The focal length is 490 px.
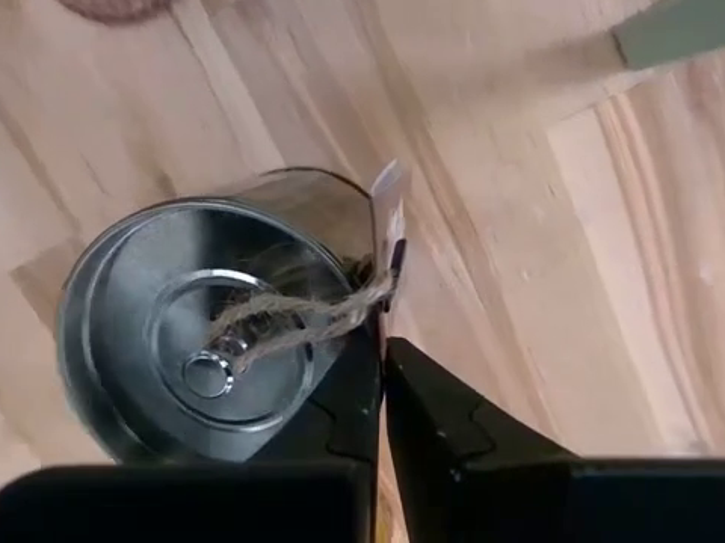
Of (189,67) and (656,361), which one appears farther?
(656,361)

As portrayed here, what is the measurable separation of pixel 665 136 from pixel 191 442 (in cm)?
18.1

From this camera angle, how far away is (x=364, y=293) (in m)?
0.102

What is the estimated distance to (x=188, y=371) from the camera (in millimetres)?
118

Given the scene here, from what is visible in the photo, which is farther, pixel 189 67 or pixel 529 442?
pixel 189 67

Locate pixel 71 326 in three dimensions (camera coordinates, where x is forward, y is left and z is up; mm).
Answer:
(122, 75, -14)

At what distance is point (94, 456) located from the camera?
0.232 m

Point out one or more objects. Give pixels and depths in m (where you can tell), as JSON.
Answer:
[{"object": "twine", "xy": [355, 306], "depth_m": 0.103}, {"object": "paper tag", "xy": [387, 211]}]

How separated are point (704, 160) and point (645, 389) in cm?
9.0

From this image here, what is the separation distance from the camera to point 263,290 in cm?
11.7

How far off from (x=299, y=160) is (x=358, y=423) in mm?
136

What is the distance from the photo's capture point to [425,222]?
189mm

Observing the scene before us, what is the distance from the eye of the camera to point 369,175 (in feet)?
0.606

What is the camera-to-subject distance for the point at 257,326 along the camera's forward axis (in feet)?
0.382

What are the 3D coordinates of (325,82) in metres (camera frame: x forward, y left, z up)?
(0.176, 0.014, 0.068)

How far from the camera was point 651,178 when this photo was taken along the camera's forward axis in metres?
0.178

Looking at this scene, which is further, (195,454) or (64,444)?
(64,444)

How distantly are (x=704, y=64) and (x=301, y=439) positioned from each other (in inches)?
7.17
